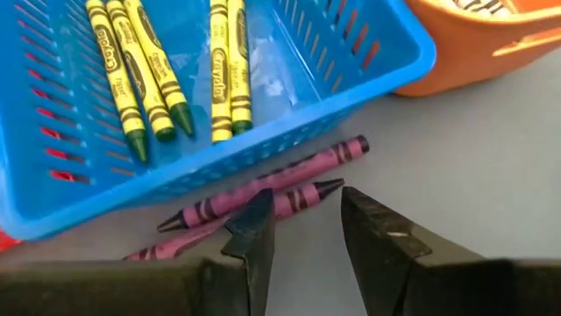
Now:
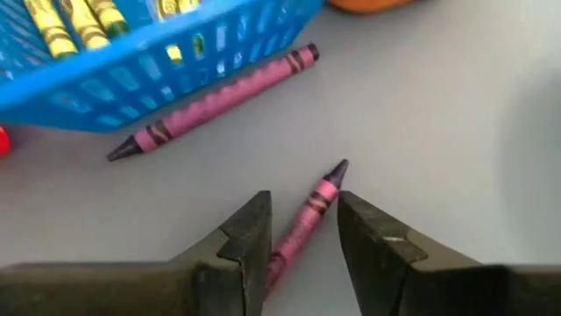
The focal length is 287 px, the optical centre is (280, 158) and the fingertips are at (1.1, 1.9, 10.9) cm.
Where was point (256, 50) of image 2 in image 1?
[300, 138]
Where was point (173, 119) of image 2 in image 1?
[220, 201]
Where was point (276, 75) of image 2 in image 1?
[322, 165]
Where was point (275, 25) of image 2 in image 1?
[319, 124]
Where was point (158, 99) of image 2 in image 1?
[206, 179]
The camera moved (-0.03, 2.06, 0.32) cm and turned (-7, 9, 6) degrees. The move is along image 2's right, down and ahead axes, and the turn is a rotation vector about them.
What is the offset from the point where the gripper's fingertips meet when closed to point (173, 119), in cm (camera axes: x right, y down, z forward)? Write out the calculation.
In image 1: (220, 201)
Lens distortion: small
With the camera's turn undone = (220, 201) rotated by (7, -9, -6) degrees = (175, 175)
Shift in y = 175 - 119 = 56 px
Pixels from centre = 175 - 158 = 17 px
Depth = (focal length * move down - pixels from centre * move ahead) / shift = (287 * 2.06 - 17 * 0.32) / 56 = (591.22 - 5.44) / 56 = 585.78 / 56 = 10.5 cm
Right of the camera = (x - centre x) * depth / focal length = (173 - 280) * 10.5 / 287 = -3.9 cm
Down from the camera = (y - centre y) * depth / focal length = (119 - 158) * 10.5 / 287 = -1.4 cm
Offset = (right, down, depth) - fingertips = (-3.9, -1.4, 10.5) - (1.1, 1.9, 10.9) = (-5.0, -3.3, -0.4) cm
Between the fingers? no
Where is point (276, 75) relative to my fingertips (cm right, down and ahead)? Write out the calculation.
In image 1: (322, 165)
Lens distortion: small
With the camera's turn undone = (322, 165) rotated by (7, -9, -6) degrees = (275, 128)
Shift in y = 128 - 75 = 53 px
Pixels from centre = 128 - 158 = -30 px
Depth = (focal length * move down - pixels from centre * move ahead) / shift = (287 * 2.06 - (-30) * 0.32) / 53 = (591.22 - (-9.6)) / 53 = 600.82 / 53 = 11.3 cm
Right of the camera = (x - centre x) * depth / focal length = (276 - 280) * 11.3 / 287 = -0.2 cm
Down from the camera = (y - centre y) * depth / focal length = (75 - 158) * 11.3 / 287 = -3.3 cm
Offset = (right, down, depth) - fingertips = (-0.2, -3.3, 11.3) - (1.1, 1.9, 10.9) = (-1.3, -5.2, 0.4) cm
Between the fingers? no
